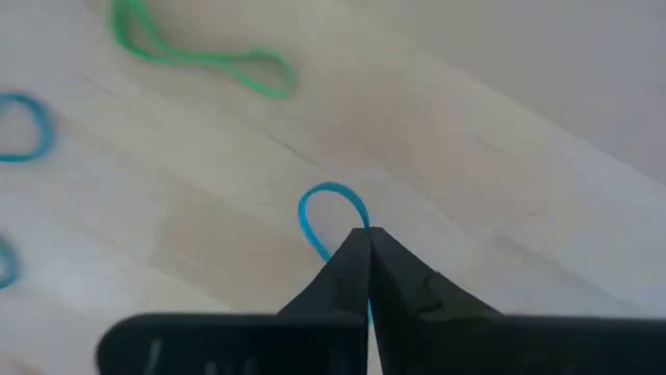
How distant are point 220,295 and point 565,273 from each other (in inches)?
6.07

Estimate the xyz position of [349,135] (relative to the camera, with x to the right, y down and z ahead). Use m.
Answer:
(0.007, -0.020, 0.135)

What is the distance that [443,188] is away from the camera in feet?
0.449

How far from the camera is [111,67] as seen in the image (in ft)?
0.445

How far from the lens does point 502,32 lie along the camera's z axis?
0.394 ft

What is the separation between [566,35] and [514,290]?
0.102m

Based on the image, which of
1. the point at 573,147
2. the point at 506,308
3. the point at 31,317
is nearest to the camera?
the point at 573,147

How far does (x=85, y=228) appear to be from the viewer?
15.7 cm

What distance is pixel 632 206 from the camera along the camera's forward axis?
132 mm

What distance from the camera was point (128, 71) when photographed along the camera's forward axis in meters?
0.136

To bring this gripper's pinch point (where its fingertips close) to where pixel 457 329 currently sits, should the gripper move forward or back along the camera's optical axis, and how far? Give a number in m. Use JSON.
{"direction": "back", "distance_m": 0.065}

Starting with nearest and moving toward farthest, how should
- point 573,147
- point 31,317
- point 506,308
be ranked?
point 573,147 < point 506,308 < point 31,317

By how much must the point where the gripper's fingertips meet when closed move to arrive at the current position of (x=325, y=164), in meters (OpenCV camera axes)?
(-0.013, -0.027, 0.030)

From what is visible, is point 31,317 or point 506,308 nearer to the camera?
point 506,308

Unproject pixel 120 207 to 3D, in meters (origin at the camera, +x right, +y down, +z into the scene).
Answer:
(-0.096, 0.010, 0.153)

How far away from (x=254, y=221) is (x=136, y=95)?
0.232ft

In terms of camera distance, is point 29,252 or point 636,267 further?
point 29,252

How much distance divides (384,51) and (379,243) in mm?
75

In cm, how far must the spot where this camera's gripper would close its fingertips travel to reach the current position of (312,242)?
4.4

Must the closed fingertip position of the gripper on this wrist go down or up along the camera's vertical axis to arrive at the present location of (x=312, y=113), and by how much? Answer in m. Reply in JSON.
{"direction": "up", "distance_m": 0.047}

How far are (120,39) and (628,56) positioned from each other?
189 millimetres

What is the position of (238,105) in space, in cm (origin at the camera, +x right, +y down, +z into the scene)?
(-3.7, -3.2, 13.6)

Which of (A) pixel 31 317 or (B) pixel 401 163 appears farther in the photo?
(A) pixel 31 317

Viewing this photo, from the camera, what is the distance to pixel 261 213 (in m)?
0.147

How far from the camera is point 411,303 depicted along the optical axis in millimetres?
61

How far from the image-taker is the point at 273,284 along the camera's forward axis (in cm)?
15.6
